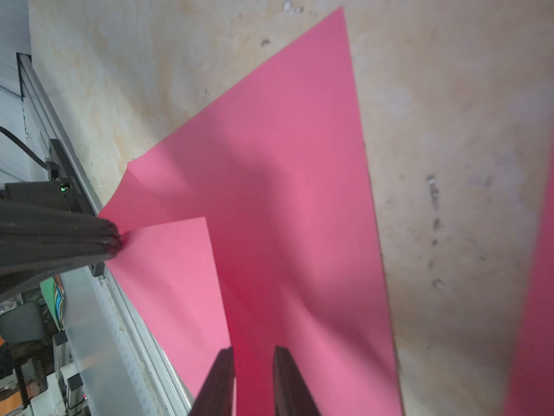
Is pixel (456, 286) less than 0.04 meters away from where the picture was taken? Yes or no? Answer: No
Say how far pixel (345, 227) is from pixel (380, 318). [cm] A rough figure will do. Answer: The distance is about 3 centimeters.
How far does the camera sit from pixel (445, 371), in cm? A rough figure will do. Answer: Somewhere near 8 centimeters.
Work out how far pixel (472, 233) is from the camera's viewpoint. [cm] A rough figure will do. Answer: Depth: 7 centimeters.
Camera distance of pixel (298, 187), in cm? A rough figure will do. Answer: Roughly 10 centimeters from the viewpoint.
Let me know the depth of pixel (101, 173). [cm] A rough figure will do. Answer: About 24 centimeters from the camera.
